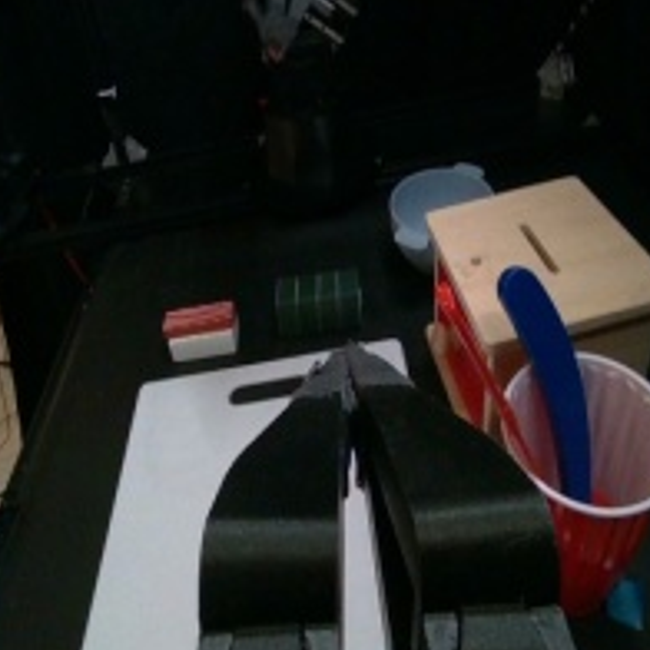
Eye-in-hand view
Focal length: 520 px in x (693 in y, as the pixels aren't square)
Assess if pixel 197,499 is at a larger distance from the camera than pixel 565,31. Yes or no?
No
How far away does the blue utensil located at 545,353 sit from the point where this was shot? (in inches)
13.0
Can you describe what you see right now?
My black gripper is over a white board with a slot-shaped handle hole, with a red and white block, a dark green striped block, a grey bowl, a wooden box with a slot in its top, and a red cup holding a blue-handled item around it.
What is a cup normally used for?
Holding drinks
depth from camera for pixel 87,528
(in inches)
17.5
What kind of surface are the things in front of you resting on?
They are resting on a black tabletop.
